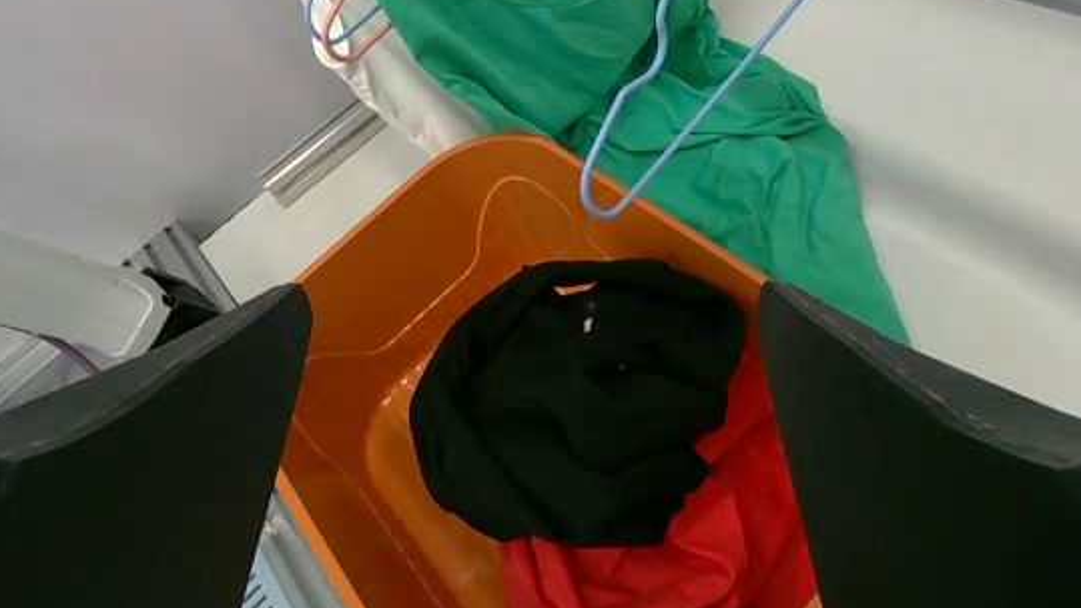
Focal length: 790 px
| the black garment at x=564, y=404 width, estimated | 15.8 centimetres |
| distance from camera to the green garment at x=538, y=39 | 57.8 centimetres |
| the black garment at x=564, y=404 depth estimate | 38.4 centimetres |
